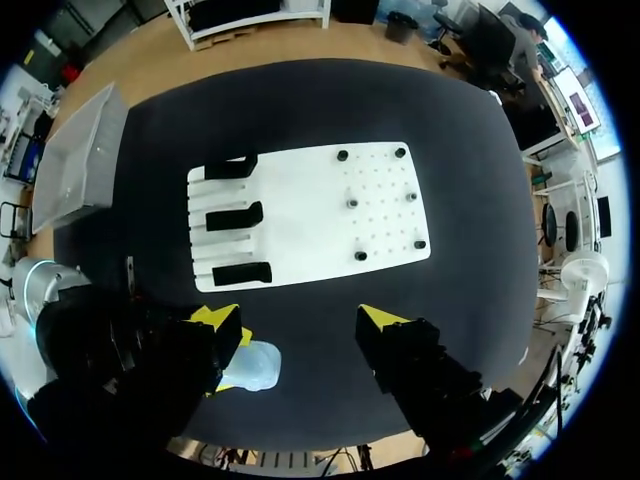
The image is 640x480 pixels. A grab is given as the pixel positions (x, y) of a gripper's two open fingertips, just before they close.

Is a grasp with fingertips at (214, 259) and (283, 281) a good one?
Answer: Yes

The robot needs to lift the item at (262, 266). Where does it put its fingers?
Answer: [[243, 253], [249, 290]]

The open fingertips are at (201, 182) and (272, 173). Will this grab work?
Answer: Yes

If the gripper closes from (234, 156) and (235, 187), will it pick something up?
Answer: Yes

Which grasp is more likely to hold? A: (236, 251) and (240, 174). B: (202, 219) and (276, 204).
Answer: B

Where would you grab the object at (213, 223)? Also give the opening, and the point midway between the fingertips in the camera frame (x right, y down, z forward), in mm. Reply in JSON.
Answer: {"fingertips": [[236, 202], [240, 238]], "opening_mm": 42, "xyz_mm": [-76, -15, 229]}

